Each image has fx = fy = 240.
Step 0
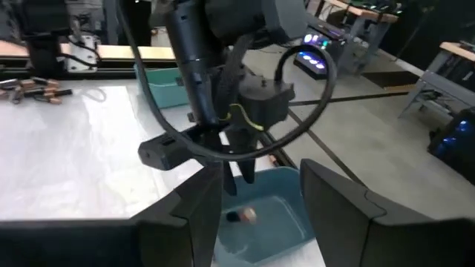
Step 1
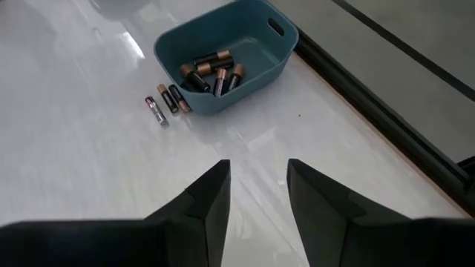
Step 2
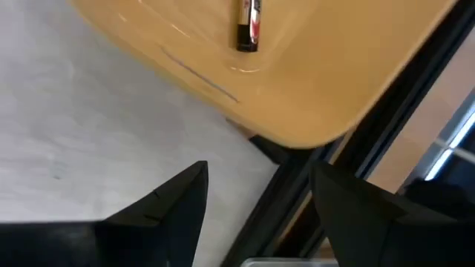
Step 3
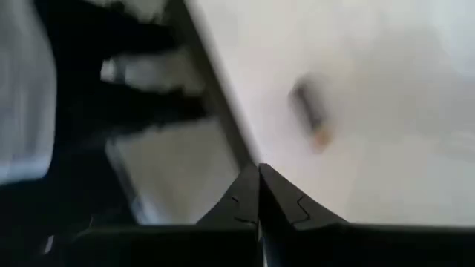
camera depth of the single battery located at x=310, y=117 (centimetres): 16
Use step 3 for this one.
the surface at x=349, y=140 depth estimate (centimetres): 15
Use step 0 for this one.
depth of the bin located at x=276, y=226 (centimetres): 35
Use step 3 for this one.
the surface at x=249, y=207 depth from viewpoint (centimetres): 6
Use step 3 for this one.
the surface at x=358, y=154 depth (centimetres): 15
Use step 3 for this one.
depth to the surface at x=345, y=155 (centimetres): 15
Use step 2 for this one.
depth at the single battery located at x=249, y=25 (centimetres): 11
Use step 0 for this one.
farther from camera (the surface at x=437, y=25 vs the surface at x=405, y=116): surface at x=437, y=25
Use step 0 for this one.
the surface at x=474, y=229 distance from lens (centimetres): 4
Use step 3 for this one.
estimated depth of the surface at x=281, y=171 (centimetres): 18
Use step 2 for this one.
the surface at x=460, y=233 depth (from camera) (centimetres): 4
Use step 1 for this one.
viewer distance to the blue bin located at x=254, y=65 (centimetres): 33
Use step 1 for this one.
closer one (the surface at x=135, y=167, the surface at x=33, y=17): surface at x=135, y=167
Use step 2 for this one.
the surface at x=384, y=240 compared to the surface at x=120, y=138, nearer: surface at x=384, y=240
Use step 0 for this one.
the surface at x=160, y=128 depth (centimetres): 45
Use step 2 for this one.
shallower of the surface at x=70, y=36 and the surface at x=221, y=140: surface at x=70, y=36
